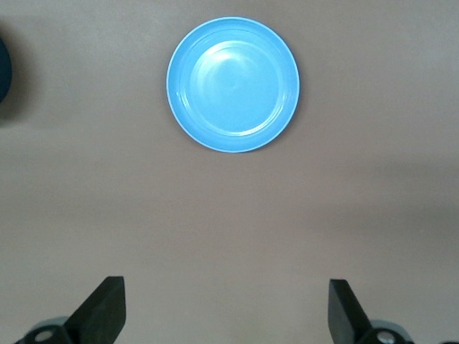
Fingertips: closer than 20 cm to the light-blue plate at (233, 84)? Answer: No.
